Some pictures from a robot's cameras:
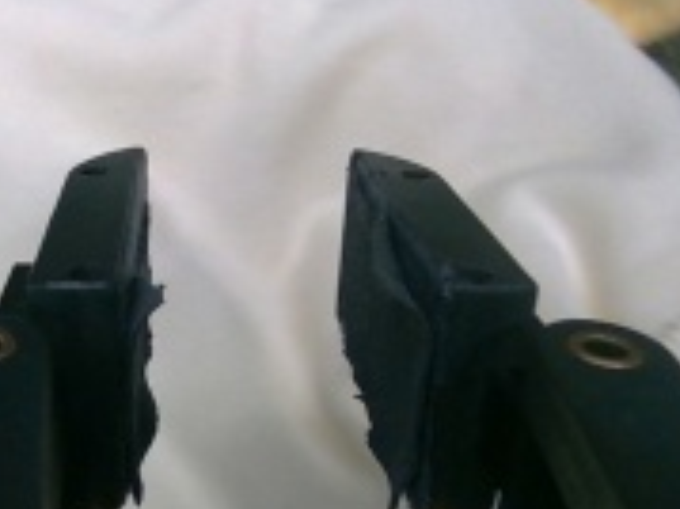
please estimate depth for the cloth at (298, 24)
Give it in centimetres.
16.8 centimetres.
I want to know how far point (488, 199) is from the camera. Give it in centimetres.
15.4 centimetres.
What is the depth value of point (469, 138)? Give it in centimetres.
16.2 centimetres.
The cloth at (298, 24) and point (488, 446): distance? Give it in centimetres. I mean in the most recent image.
10.6 centimetres.
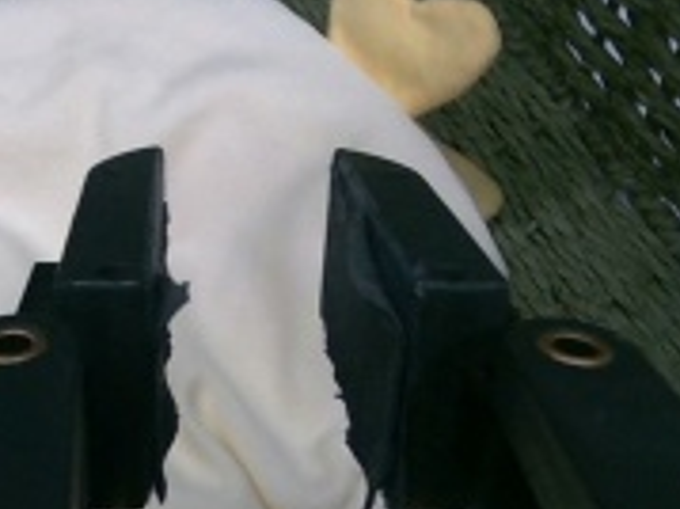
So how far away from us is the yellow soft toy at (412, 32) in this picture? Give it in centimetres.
19.0 centimetres.
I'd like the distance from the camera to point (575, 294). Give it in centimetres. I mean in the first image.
14.2 centimetres.
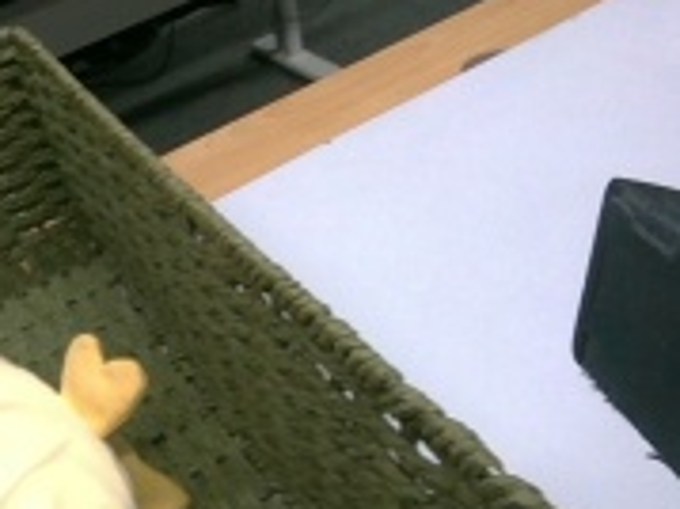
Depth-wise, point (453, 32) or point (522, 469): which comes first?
Point (522, 469).
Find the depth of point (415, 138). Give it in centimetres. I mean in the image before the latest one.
18.6 centimetres.
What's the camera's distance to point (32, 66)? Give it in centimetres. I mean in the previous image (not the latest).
20.2 centimetres.
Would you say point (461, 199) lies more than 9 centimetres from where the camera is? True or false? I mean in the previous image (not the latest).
True.
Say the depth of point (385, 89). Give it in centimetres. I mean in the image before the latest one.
19.3 centimetres.
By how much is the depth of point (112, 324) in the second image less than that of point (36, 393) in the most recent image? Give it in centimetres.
20.9 centimetres.
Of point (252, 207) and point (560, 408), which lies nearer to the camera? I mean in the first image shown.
Point (560, 408).
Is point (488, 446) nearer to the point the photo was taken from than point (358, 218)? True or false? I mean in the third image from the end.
True.
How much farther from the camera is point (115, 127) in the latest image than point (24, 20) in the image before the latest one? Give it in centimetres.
7.7 centimetres.
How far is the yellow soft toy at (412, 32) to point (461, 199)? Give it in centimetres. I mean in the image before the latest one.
4.0 centimetres.
